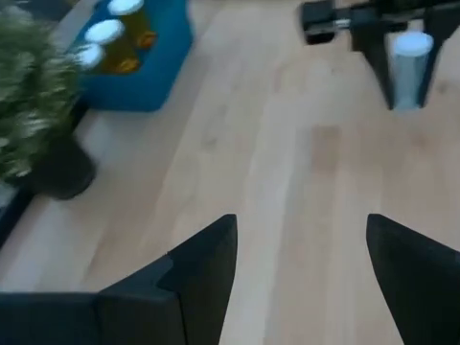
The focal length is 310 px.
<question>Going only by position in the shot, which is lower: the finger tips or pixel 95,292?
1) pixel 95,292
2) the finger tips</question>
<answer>1)</answer>
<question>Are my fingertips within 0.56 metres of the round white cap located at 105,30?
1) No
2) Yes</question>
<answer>2)</answer>
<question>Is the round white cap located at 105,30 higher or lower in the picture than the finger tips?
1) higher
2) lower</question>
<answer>1)</answer>
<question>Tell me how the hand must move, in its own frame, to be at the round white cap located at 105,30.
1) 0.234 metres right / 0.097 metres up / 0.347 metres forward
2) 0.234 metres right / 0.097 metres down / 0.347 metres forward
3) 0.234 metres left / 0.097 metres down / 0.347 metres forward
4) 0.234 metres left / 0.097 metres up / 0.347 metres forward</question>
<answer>4)</answer>
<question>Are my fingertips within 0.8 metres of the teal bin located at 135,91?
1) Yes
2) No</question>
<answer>1)</answer>
